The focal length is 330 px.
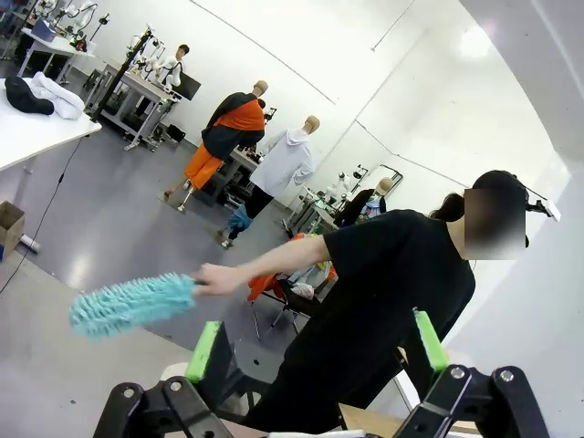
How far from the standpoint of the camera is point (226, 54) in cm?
493.3

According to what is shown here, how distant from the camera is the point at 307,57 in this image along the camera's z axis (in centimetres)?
526.3

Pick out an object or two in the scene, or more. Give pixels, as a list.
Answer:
- duster [132, 304]

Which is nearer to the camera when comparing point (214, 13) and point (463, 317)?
point (463, 317)

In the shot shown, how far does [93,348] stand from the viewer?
1.404 metres

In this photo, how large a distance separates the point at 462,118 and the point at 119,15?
19.395ft

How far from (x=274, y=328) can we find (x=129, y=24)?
5.301 meters

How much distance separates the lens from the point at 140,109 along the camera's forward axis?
484.8 centimetres

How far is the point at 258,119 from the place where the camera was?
3.345 metres

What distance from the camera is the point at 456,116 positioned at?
15.409 feet

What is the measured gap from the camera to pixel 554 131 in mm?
1597

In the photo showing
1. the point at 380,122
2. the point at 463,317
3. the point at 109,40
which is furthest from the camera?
the point at 380,122

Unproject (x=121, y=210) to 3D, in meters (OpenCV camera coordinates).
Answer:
(-1.632, -0.237, 2.736)

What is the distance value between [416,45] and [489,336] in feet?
18.788

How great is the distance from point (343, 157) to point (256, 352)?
515.7 cm

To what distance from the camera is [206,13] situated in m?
4.491

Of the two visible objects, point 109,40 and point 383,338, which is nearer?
point 383,338

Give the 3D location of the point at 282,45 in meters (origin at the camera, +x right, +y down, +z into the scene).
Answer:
(-0.286, -3.306, 5.058)
